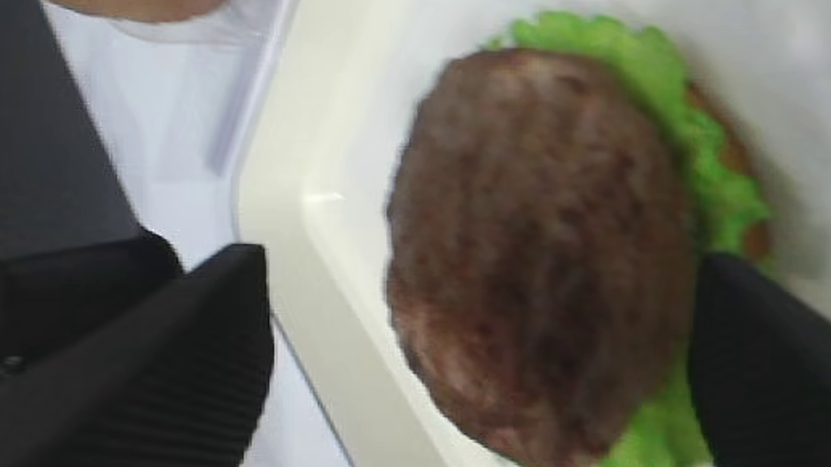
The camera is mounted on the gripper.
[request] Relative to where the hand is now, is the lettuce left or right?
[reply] Right
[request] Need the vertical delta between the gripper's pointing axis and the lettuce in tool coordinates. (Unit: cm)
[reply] 6.0 centimeters down
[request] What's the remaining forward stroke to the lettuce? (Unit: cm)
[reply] 2.5 centimeters
